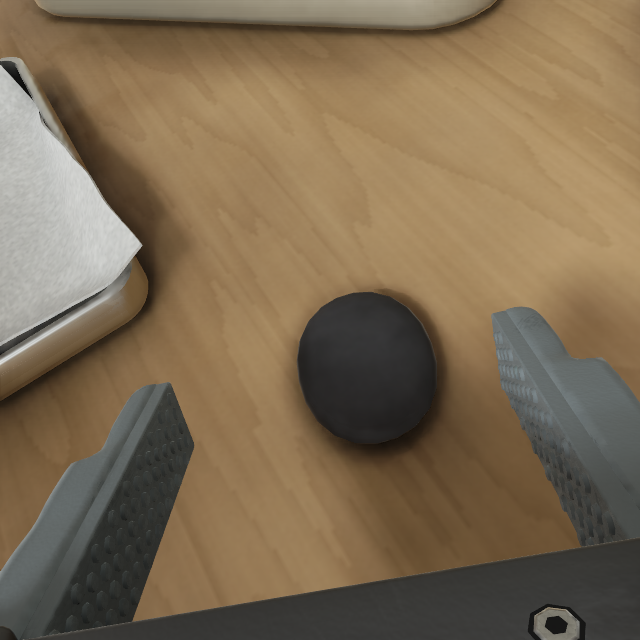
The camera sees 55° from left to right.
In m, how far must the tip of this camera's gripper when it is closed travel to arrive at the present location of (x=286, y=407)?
0.071

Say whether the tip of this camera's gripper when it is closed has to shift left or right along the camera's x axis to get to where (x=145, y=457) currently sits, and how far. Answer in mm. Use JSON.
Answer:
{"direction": "left", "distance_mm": 41}

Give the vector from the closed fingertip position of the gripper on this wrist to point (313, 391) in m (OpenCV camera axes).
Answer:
(-0.006, 0.009, 0.054)

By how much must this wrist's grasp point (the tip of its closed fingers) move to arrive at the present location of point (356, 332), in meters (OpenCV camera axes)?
(0.009, -0.011, 0.059)

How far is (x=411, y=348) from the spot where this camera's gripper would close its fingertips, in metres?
0.059

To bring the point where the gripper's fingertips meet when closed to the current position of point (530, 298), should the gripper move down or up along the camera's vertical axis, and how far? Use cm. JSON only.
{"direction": "up", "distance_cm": 2.3}

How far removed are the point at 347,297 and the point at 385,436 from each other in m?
0.054

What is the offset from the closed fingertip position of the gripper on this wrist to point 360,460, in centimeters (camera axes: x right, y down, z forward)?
(1.0, 3.1, 5.2)

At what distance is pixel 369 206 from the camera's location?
0.848 ft

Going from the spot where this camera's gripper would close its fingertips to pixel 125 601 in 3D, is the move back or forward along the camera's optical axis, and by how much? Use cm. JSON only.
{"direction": "back", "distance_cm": 4.4}

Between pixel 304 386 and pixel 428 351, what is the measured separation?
0.044m

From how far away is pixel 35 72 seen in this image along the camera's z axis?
1.201 feet

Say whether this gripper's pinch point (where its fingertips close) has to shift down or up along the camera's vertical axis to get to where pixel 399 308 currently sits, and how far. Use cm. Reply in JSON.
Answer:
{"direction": "up", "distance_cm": 1.9}

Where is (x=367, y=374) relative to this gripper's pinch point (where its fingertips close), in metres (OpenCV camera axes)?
(0.012, 0.002, 0.050)

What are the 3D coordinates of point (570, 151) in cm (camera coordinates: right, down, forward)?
(10.2, -6.9, 25.0)

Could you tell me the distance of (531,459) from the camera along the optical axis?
0.193 metres

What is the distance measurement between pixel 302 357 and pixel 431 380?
0.045 m

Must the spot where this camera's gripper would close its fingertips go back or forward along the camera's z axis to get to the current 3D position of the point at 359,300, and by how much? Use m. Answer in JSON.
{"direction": "forward", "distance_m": 0.067}

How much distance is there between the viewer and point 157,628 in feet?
0.211

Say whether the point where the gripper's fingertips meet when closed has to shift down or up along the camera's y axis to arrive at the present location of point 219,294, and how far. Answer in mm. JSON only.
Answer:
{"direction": "up", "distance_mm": 26}
